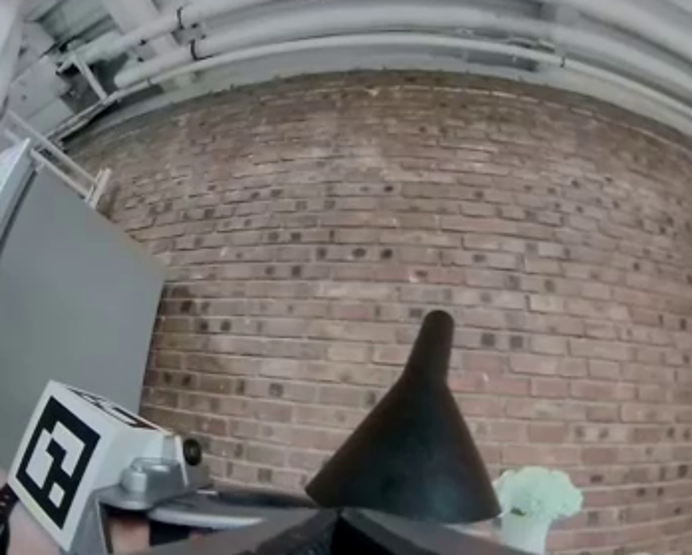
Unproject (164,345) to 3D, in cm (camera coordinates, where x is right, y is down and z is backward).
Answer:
(-58.8, 19.4, -86.1)

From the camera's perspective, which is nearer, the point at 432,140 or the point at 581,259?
the point at 581,259

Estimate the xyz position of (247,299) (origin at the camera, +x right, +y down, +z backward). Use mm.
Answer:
(-298, 59, -886)

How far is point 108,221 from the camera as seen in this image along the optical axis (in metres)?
0.663

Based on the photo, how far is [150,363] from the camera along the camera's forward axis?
0.842m

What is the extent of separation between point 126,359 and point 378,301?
0.724 m

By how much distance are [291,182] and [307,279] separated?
389mm

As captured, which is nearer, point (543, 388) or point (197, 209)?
point (543, 388)

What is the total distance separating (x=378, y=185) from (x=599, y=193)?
2.653 ft

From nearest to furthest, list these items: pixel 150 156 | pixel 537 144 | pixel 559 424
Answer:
pixel 559 424
pixel 537 144
pixel 150 156

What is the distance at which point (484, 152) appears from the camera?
103.6 cm

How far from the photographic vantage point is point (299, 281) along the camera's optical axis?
2.914 feet

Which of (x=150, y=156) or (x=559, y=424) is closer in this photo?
(x=559, y=424)

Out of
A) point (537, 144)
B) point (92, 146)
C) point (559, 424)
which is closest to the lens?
point (559, 424)

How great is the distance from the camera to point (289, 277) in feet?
2.945

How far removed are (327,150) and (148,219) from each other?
74.6 cm

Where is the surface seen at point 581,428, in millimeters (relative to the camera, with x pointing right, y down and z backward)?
(649, 372, -618)

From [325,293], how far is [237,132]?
2.844 ft

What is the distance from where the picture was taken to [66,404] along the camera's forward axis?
107mm

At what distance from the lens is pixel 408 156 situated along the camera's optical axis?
3.450ft

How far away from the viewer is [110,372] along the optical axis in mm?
633

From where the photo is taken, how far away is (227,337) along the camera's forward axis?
84.3cm

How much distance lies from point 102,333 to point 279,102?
1161 mm
